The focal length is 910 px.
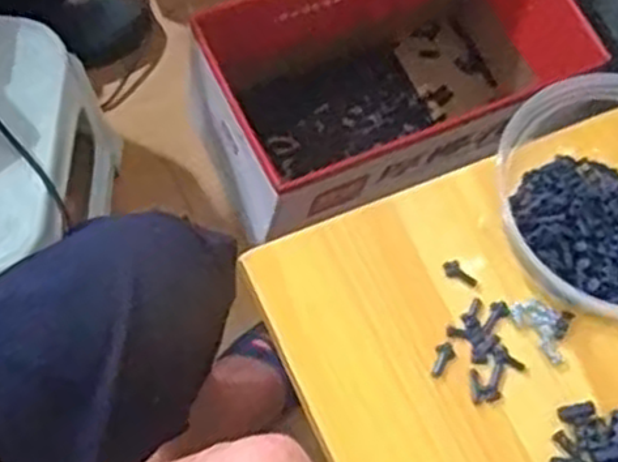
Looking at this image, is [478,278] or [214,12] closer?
[478,278]

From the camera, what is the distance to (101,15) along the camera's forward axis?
110.0cm

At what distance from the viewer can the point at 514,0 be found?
106.9 cm

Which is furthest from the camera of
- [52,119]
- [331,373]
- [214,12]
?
[214,12]

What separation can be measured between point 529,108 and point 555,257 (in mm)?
83

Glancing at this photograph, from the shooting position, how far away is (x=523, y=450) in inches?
18.91

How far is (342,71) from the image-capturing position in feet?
3.591

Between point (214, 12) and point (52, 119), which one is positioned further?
point (214, 12)

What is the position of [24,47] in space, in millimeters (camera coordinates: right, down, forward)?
(-260, -168, 812)

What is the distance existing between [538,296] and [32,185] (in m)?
0.452

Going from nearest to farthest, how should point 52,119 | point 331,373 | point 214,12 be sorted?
1. point 331,373
2. point 52,119
3. point 214,12

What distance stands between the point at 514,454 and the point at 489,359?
5.1cm

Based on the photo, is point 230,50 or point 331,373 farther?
point 230,50

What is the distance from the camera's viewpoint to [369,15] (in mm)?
1048

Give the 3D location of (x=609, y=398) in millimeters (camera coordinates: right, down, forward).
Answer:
(158, 88, 494)

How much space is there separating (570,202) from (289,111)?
0.608 meters

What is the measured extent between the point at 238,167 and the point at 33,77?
0.238 m

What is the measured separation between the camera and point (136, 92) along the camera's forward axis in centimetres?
110.3

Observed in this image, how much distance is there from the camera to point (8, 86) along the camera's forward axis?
0.800m

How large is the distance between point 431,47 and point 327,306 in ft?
2.453

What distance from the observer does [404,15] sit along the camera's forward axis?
1.072 meters

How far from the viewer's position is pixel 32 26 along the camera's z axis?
0.823 metres

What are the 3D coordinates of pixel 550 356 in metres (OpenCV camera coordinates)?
(0.129, 0.068, 0.501)
